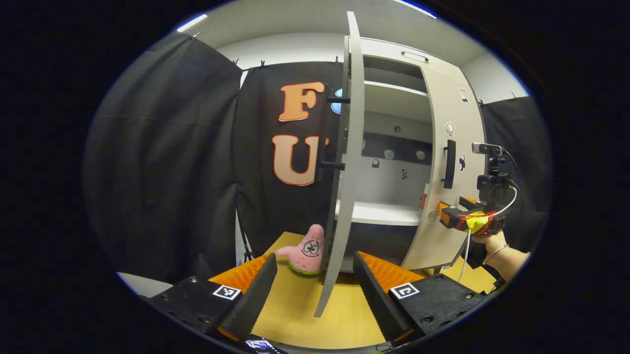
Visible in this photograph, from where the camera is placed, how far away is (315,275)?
0.541 meters

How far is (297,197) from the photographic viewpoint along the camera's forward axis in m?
0.918

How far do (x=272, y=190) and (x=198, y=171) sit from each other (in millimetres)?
459

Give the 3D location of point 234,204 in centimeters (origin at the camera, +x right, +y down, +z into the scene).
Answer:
(-48.6, 17.5, 86.0)

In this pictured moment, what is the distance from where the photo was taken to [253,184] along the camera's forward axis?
920 mm

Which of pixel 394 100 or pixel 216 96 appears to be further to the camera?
pixel 216 96

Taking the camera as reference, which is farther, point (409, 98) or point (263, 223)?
point (263, 223)

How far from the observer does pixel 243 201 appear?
2.980 feet

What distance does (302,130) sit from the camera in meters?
0.864

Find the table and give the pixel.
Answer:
(295, 314)

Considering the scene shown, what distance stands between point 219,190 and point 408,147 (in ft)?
3.322

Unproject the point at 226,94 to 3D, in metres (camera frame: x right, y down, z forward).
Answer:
(-0.548, -0.606, 0.732)

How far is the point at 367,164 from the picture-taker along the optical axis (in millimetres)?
650

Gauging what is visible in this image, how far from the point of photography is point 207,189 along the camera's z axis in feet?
2.292

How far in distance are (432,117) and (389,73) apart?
297 millimetres

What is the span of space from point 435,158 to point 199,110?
3.374 feet

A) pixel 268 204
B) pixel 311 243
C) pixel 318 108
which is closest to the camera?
pixel 311 243

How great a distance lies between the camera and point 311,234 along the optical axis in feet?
1.788
